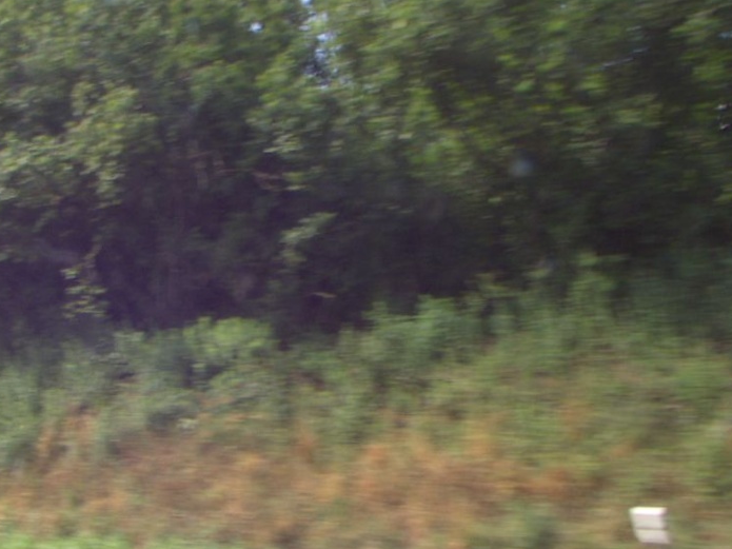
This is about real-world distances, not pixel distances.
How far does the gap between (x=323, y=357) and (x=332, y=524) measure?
14.9 ft

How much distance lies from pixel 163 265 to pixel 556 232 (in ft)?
22.2

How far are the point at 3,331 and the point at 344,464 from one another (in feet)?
31.9

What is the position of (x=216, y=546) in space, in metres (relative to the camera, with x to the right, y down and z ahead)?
(-1.67, 2.96, 11.51)

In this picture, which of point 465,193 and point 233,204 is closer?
point 465,193

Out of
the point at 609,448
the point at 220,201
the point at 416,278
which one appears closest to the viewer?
the point at 609,448

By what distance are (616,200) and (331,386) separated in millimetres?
4846

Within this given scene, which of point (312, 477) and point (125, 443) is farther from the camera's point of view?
point (125, 443)

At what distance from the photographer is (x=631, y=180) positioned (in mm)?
15917

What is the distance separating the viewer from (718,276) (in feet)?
47.3

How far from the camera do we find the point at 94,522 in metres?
12.4

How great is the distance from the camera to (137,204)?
742 inches

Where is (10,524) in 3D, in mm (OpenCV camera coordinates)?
(-4622, 3104, 12801)

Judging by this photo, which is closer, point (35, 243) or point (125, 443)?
point (125, 443)

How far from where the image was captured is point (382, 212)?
652 inches

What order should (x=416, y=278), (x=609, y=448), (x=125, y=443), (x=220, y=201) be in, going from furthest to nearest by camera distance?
1. (x=220, y=201)
2. (x=416, y=278)
3. (x=125, y=443)
4. (x=609, y=448)

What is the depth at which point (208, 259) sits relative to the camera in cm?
2061

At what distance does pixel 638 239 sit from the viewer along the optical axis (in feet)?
53.2

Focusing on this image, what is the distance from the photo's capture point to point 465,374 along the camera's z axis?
1386cm

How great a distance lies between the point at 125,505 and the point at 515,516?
4.88 m

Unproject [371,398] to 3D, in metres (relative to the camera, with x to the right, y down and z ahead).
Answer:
(0.06, 1.59, 14.03)

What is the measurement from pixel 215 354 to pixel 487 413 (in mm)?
4332

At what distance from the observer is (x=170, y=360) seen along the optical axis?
15136 mm
